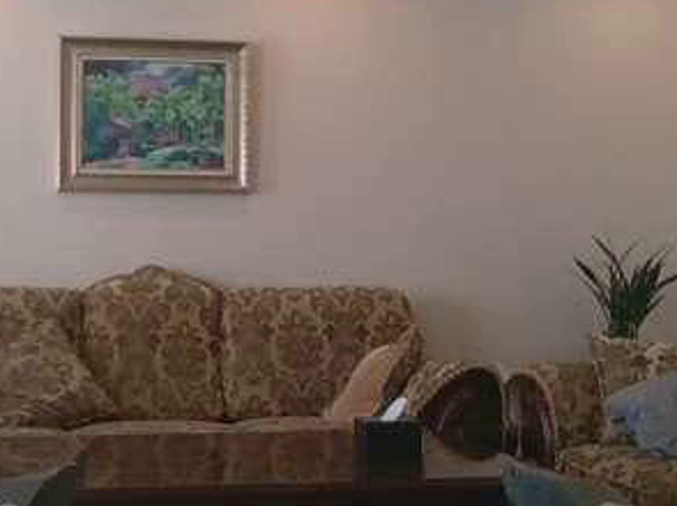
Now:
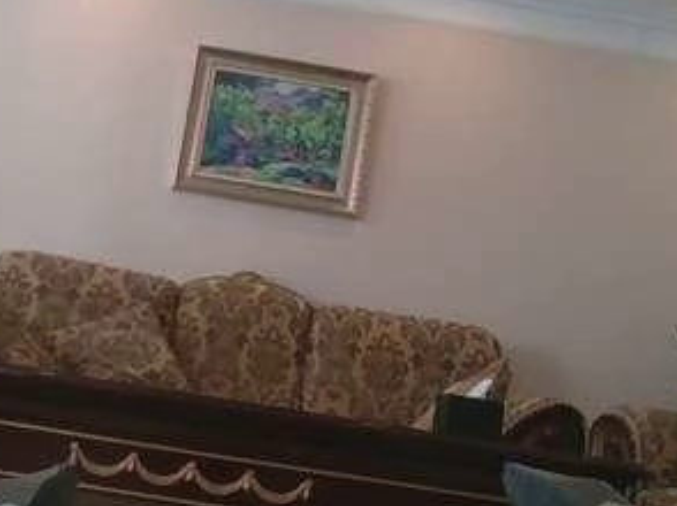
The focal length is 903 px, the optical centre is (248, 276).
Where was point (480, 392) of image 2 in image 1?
[396, 414]
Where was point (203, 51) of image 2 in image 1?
[66, 42]
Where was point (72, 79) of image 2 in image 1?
out of view
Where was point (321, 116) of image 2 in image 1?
[198, 93]
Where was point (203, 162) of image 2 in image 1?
[85, 159]
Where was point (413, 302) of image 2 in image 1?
[318, 269]
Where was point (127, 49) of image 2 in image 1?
out of view
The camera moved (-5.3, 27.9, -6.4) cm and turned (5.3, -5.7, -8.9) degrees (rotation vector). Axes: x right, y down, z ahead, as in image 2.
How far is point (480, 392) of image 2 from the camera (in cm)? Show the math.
Same point in image 1: (396, 414)
Lens distortion: small
Without the rotation = (396, 414) rotated by (-5.3, 5.7, 8.9) degrees = (463, 534)
Shift in y = 534 - 392 = 142 px
Pixels from centre = 534 - 276 = 258 px
Depth = (focal length * move down - pixels from centre * move ahead) / shift = (903 * 27.9 - 258 * (-6.4)) / 142 = (25193.7 - (-1651.2)) / 142 = 26844.9 / 142 = 189.0 cm
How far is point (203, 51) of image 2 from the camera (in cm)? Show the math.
Same point in image 1: (66, 42)
Lens distortion: small
Without the rotation = (66, 42) rotated by (-5.3, 5.7, 8.9) degrees = (191, 114)
Shift in y = 114 - 51 = 63 px
Pixels from centre = 114 - 276 = -162 px
Depth = (focal length * move down - pixels from centre * move ahead) / shift = (903 * 27.9 - (-162) * (-6.4)) / 63 = (25193.7 - 1036.8) / 63 = 24156.9 / 63 = 383.4 cm
